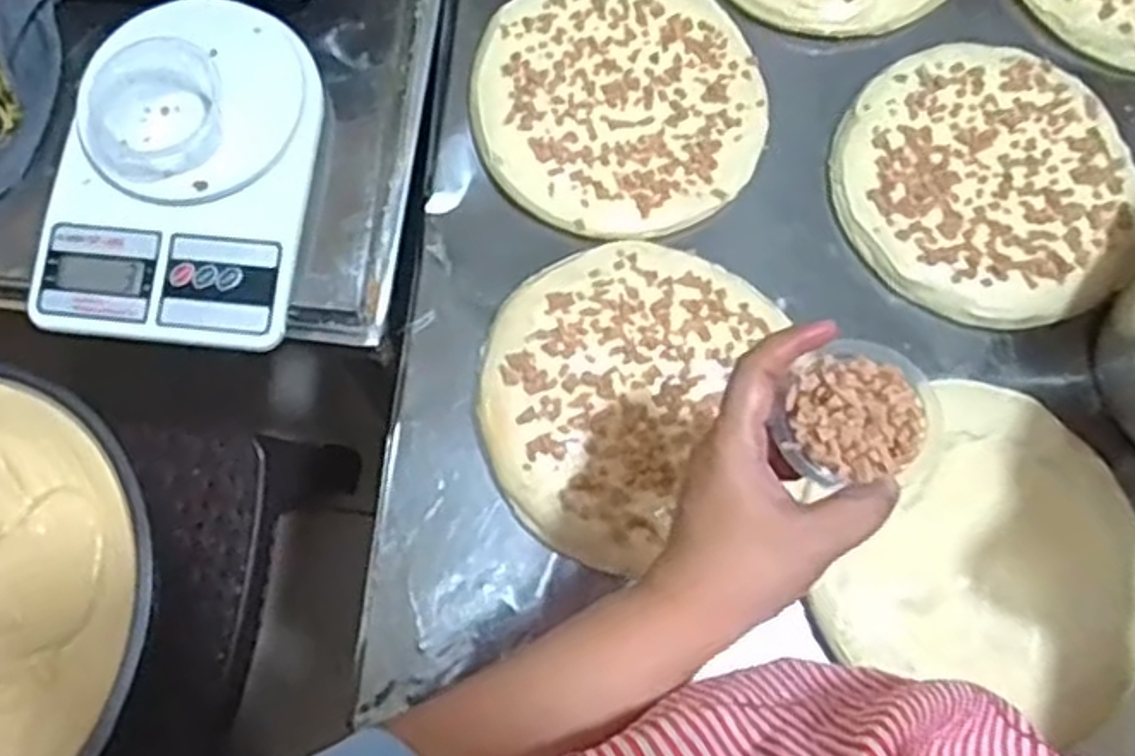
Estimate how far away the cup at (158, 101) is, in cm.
59.6
